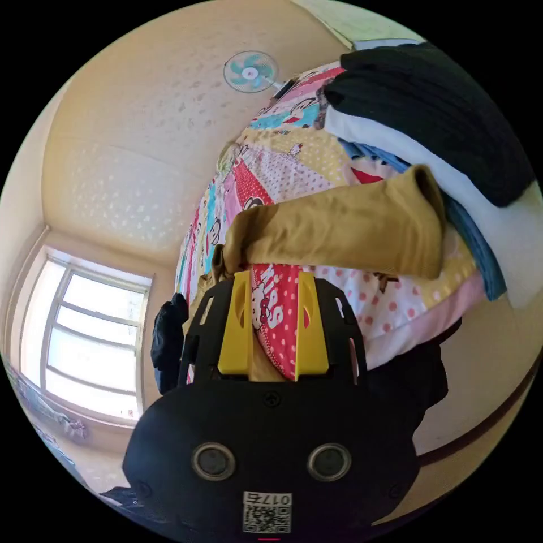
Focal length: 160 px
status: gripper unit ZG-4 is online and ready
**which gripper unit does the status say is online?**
the status says unit ZG-4 is online.

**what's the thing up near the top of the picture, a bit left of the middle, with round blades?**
it's a fan.

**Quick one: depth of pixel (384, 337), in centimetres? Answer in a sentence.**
Its depth is about 12.9 cm.

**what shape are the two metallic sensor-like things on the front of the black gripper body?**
they're round.

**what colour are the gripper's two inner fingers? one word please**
yellow

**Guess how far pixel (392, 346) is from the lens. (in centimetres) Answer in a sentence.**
That's 12.4 cm.

